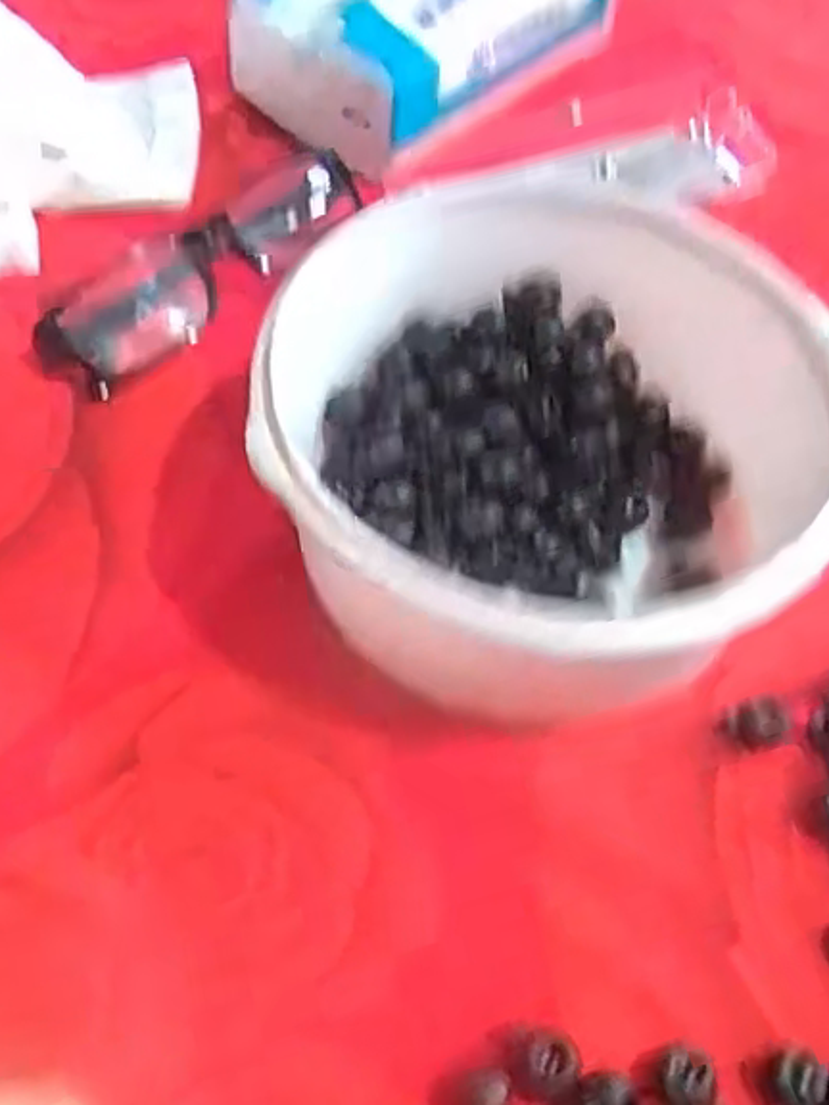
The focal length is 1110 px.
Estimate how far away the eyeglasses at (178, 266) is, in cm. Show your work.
Edge pixels: (52, 370), (339, 159)
Physical size ≈ 13.0 cm
Apparent size = √((339 − 52)² + (370 − 159)²) = 356 px
Depth = focal length × physical size / apparent size = 1110 × 13.0 / 356 = 40.5 cm
